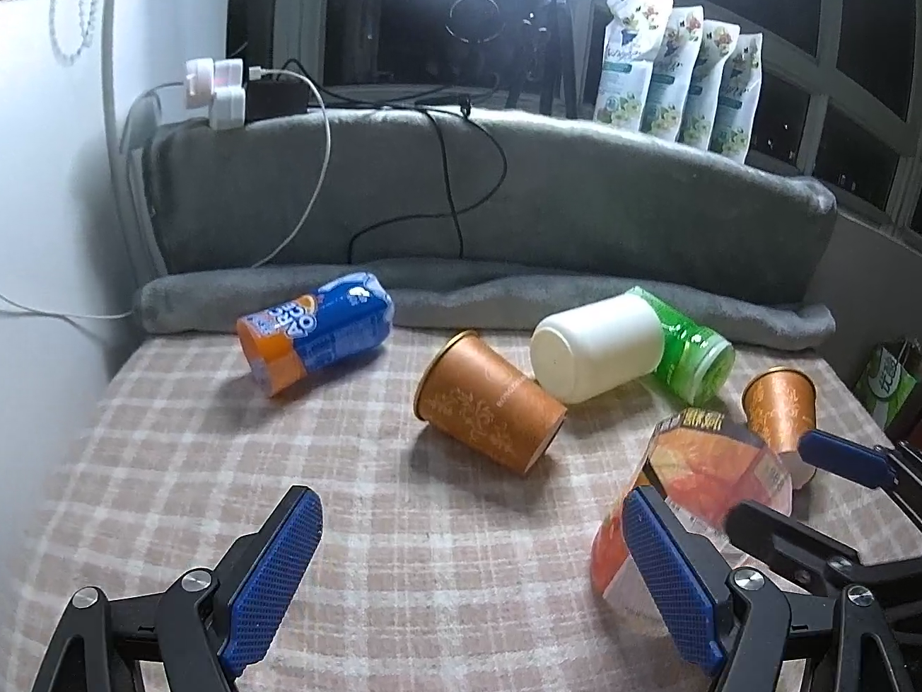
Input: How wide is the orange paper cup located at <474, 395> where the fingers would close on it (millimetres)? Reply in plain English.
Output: The estimated width of the orange paper cup located at <474, 395> is 58 millimetres.
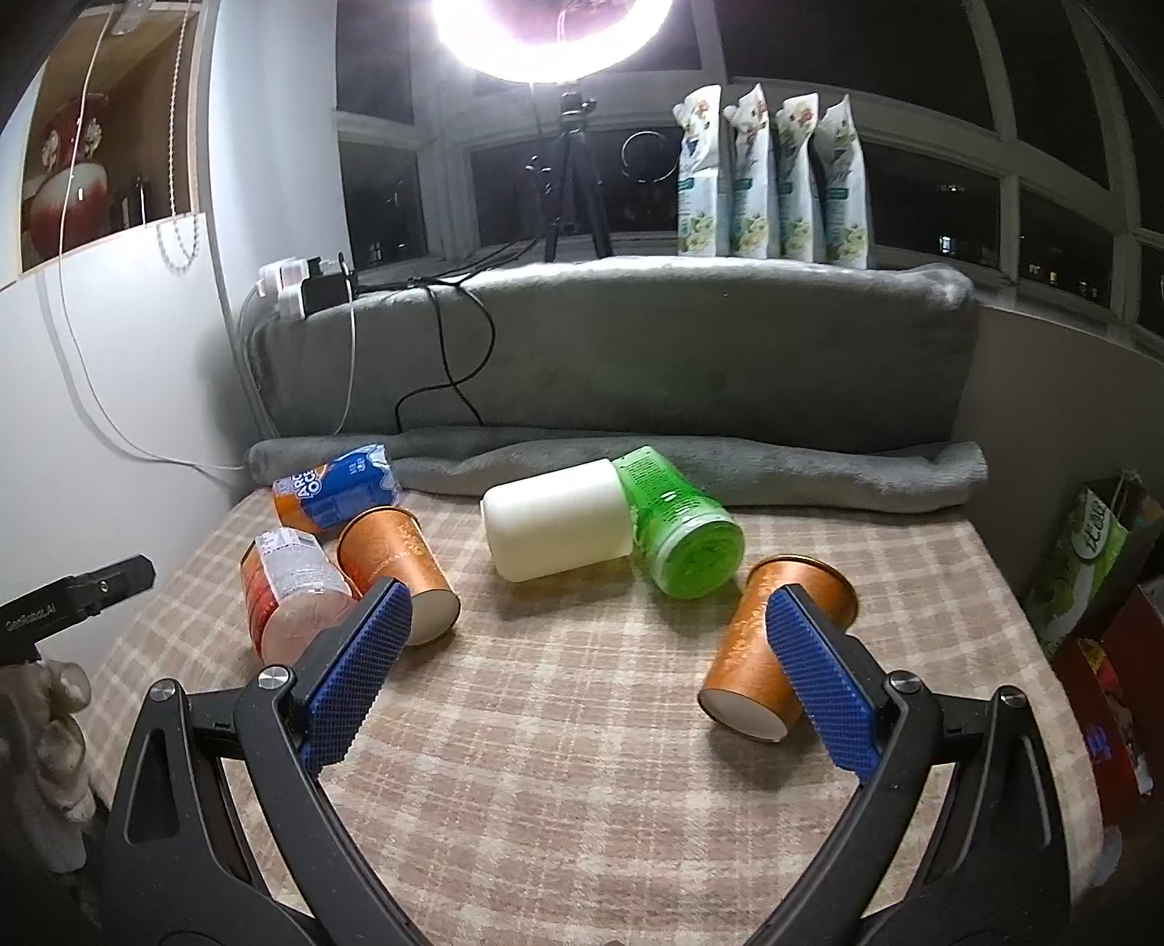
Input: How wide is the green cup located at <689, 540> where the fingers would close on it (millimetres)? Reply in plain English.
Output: The estimated width of the green cup located at <689, 540> is 58 millimetres.
